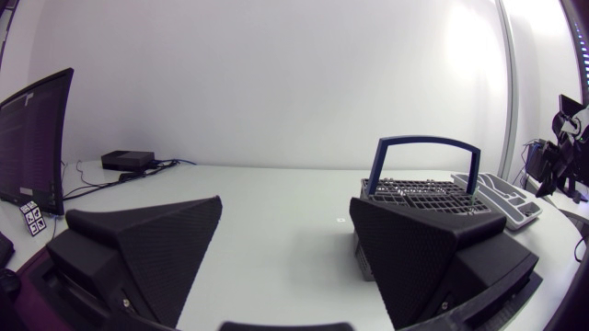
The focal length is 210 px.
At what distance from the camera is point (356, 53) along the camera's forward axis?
0.714m

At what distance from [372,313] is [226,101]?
767 mm

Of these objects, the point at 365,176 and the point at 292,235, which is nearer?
the point at 292,235

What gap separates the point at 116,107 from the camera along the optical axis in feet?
2.421

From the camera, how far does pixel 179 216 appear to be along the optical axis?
67 millimetres

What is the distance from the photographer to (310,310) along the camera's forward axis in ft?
0.691

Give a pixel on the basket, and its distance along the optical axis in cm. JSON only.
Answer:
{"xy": [423, 188], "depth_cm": 31.4}

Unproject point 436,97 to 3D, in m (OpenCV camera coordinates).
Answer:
(0.691, -0.239, 0.753)

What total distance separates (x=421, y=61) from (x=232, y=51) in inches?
31.51

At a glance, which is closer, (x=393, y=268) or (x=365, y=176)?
(x=393, y=268)

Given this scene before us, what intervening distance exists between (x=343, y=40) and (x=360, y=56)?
0.290 feet

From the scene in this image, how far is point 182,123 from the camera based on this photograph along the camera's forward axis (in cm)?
77.1

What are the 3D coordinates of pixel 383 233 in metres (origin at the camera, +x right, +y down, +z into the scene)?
(0.040, 0.035, 0.074)

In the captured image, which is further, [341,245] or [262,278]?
[341,245]

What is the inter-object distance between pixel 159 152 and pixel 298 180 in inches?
24.09

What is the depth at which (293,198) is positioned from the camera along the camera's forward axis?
0.553m

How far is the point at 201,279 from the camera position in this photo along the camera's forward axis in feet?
0.822

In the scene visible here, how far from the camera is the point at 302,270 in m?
0.289
